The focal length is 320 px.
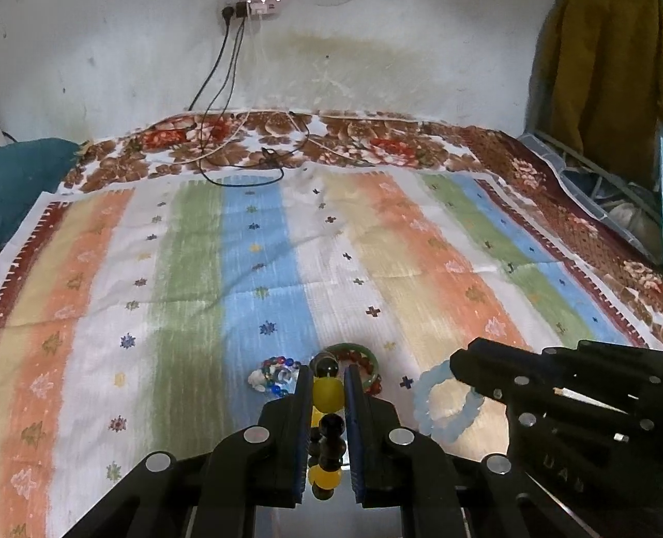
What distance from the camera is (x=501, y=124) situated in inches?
43.76

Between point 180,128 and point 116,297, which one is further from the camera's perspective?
point 180,128

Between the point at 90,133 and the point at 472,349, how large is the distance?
116.7cm

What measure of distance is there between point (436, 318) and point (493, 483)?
0.397 m

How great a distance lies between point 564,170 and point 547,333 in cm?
93.3

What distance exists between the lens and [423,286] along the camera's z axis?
0.478 m

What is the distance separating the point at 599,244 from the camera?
721 mm

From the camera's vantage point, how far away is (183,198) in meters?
0.609

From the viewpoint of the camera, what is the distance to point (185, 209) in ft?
1.900

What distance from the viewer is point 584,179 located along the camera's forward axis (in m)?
0.909

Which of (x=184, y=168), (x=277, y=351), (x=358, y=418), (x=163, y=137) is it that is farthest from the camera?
(x=163, y=137)

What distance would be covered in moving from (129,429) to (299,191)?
55.0 cm

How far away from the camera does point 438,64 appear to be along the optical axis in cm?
92.2

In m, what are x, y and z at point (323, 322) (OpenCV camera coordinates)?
(-0.010, 0.068, 0.403)

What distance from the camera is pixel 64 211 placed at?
0.553 m

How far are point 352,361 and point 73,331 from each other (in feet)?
1.264

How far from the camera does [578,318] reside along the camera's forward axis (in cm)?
46.8

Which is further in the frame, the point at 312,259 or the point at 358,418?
the point at 312,259

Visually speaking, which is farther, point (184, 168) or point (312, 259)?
point (184, 168)

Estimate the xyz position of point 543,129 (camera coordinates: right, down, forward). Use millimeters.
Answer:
(901, -619, 1045)

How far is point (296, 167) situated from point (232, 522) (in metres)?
0.790

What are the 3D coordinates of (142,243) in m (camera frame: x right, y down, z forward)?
(-0.328, -0.051, 0.486)

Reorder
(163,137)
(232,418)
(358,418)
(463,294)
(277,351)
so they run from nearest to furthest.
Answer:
1. (358,418)
2. (232,418)
3. (277,351)
4. (463,294)
5. (163,137)
